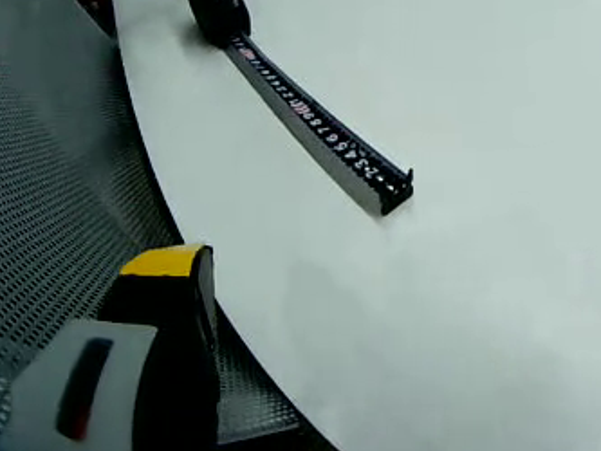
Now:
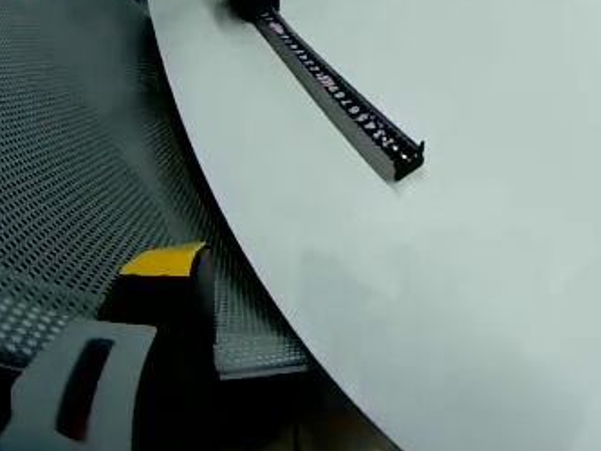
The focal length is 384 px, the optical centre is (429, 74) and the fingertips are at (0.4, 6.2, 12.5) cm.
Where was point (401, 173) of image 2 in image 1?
[387, 207]
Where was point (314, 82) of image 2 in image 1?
[288, 109]
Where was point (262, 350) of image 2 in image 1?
[256, 411]
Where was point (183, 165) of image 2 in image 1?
[153, 204]
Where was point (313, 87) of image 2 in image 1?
[286, 115]
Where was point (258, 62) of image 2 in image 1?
[229, 90]
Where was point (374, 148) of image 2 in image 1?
[357, 180]
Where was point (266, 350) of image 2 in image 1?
[259, 411]
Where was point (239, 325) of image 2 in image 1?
[232, 389]
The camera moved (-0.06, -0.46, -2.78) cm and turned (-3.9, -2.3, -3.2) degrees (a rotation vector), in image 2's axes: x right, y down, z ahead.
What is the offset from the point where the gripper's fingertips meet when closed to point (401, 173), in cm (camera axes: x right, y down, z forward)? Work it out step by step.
In image 1: (387, 207)
Lens distortion: small
Without the rotation = (387, 207) rotated by (3.9, 2.3, 3.2) degrees = (397, 176)
Shift in x = 397 - 401 = -4 px, too small to triangulate
Estimated depth ≈ 24.4 cm
Right of the camera ≈ -1.9 cm
Down from the camera ≈ 6.5 cm
From the fingertips = (right, down, depth) - fingertips = (-1.9, 6.5, 24.4) - (0.4, 6.2, 12.5) = (-2.3, 0.3, 11.9) cm
Between the fingers? no
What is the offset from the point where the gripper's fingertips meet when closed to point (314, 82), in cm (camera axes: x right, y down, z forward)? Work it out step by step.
In image 1: (288, 109)
Lens distortion: small
Without the rotation = (288, 109) rotated by (3.9, 2.3, 3.2) degrees = (305, 75)
Shift in x = 305 - 314 = -9 px, too small to triangulate
Estimated depth ≈ 29.1 cm
Right of the camera ≈ -9.0 cm
Down from the camera ≈ 0.6 cm
From the fingertips = (right, down, depth) - fingertips = (-9.0, 0.6, 29.1) - (0.4, 6.2, 12.5) = (-9.4, -5.6, 16.6) cm
Between the fingers? no
